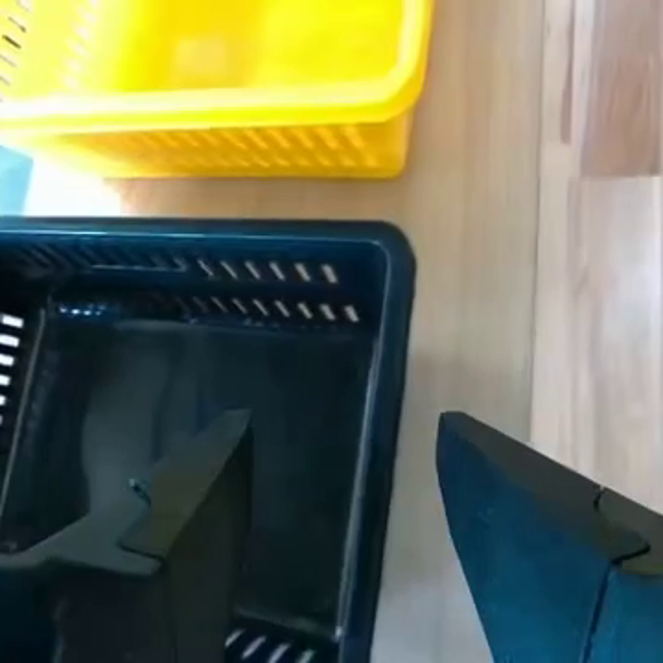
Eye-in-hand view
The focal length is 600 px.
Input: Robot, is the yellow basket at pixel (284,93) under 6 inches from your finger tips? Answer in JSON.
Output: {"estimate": true}
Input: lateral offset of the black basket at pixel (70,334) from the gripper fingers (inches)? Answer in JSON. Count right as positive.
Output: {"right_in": -3.8}
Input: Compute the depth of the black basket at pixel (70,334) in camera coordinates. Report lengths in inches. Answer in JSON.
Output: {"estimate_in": 8.8}
